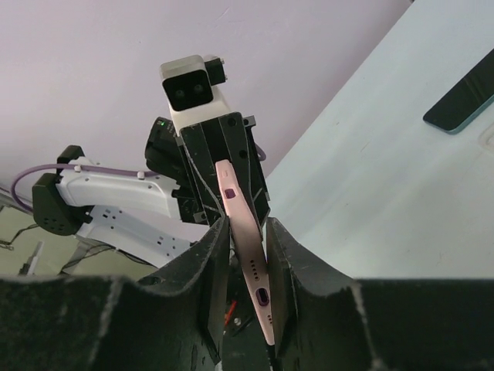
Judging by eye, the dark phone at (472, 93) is 42.7 centimetres from the camera.
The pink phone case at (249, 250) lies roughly 1.6 centimetres from the fingertips.
